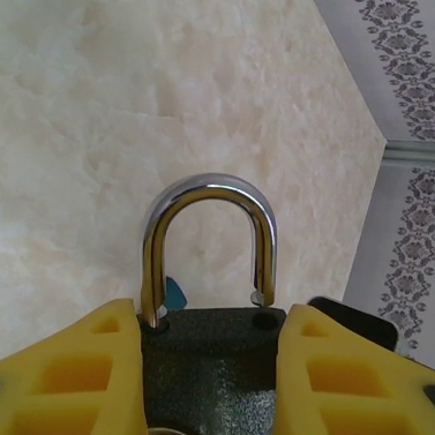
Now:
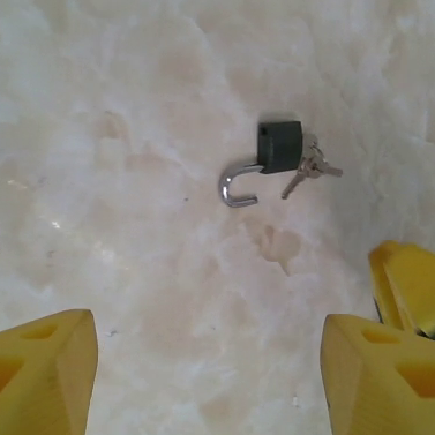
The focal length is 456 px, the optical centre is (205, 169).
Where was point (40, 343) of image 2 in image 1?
on the gripper
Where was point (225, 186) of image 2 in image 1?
out of view
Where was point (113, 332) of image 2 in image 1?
out of view
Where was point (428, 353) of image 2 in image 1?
on the gripper
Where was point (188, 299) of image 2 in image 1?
out of view
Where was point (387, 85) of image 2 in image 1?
[87, 63]
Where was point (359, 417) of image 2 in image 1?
on the gripper
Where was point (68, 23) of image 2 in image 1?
out of view
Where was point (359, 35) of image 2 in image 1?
[30, 9]
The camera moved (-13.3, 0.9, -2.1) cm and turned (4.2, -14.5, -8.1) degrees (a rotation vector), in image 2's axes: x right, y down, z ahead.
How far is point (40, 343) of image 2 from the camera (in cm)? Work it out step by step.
Same point in image 1: it moves with the camera, so can't triangulate
Estimated depth ~ 7.5 cm
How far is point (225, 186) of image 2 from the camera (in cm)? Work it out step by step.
Same point in image 1: out of view, so can't triangulate
Estimated depth ~ 27.6 cm
